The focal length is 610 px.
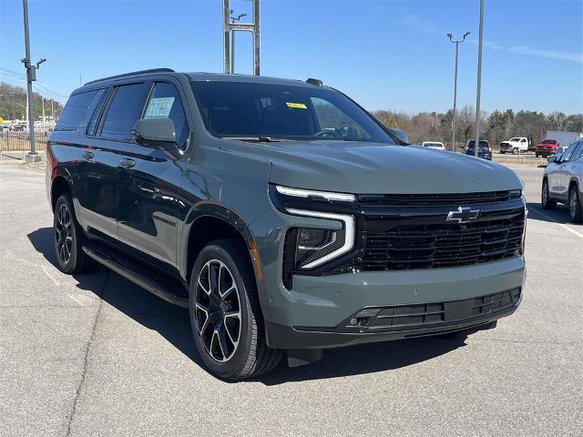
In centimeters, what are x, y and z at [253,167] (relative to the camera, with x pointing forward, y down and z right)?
(365, -31, -22)

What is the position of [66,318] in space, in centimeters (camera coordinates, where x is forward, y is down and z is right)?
(520, 84, -190)

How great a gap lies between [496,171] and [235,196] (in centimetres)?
170

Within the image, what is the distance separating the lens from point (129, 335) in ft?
15.7

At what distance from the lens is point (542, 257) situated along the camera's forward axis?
8.43 meters

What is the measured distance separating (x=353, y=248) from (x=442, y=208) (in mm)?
589

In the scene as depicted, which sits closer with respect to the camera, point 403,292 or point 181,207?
point 403,292

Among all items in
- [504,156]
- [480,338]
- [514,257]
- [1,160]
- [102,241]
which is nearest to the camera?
[514,257]

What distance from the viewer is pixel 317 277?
10.9ft

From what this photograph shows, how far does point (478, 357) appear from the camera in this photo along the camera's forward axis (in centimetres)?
440

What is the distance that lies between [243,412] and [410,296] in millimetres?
1141

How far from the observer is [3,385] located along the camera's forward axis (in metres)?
3.79

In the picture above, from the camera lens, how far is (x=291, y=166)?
11.6 feet

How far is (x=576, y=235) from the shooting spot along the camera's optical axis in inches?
417

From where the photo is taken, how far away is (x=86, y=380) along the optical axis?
12.8ft

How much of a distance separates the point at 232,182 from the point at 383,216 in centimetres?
97

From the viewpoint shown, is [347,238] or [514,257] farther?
[514,257]

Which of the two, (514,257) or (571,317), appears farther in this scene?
(571,317)

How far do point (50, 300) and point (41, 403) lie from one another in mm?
2336

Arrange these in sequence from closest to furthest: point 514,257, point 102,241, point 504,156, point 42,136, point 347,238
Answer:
point 347,238, point 514,257, point 102,241, point 42,136, point 504,156

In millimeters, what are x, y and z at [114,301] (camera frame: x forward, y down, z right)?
(5750, 780, -1658)

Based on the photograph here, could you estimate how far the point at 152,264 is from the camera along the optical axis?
4.90 m

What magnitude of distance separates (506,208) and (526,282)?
11.0ft
